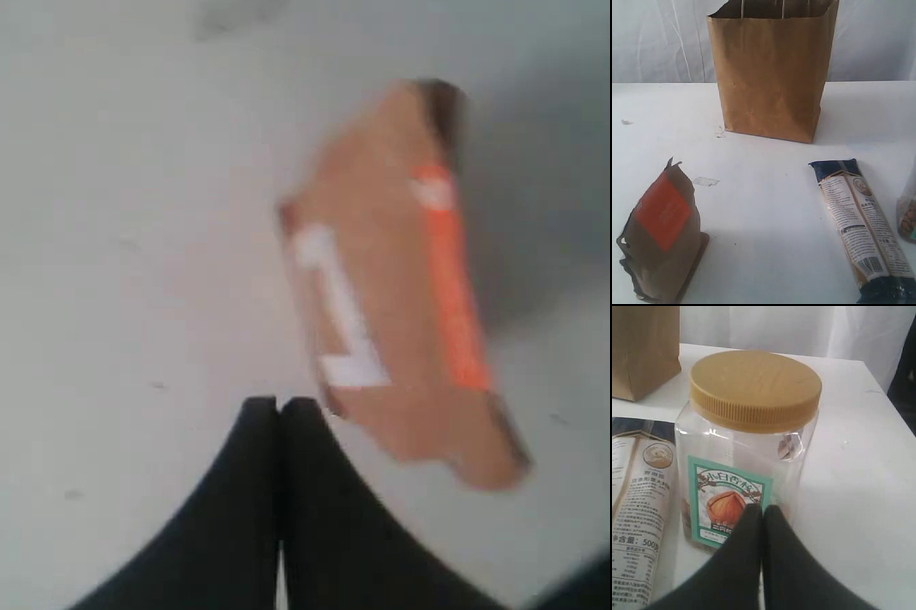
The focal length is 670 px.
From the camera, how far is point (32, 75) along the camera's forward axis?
0.346 metres

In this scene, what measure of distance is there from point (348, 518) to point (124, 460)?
285mm

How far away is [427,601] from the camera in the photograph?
6.5cm

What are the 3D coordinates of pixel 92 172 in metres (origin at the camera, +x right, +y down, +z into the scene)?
(-0.111, -0.069, 0.347)

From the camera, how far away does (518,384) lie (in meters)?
0.368

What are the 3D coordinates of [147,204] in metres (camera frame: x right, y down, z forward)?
(-0.083, -0.053, 0.349)

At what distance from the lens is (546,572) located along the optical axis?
1.198 ft

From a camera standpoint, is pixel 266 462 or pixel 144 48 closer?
pixel 266 462

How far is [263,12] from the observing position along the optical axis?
1.183 feet

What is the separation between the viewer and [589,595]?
0.367m

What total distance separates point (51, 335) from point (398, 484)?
194 mm

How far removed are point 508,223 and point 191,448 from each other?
206 millimetres

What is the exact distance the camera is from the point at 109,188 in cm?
34.8

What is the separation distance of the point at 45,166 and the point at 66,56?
0.060 meters

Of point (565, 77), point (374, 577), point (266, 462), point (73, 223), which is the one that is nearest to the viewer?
point (374, 577)

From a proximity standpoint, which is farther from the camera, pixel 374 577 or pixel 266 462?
pixel 266 462

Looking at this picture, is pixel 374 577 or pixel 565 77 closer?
pixel 374 577

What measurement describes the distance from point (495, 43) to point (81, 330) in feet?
0.891

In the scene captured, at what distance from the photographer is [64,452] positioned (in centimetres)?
34.0

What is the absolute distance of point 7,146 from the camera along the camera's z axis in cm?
34.3

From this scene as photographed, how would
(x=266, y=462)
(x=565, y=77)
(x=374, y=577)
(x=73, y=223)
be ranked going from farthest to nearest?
1. (x=565, y=77)
2. (x=73, y=223)
3. (x=266, y=462)
4. (x=374, y=577)

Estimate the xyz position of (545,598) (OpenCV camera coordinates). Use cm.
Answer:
(12.2, 14.9, 36.5)
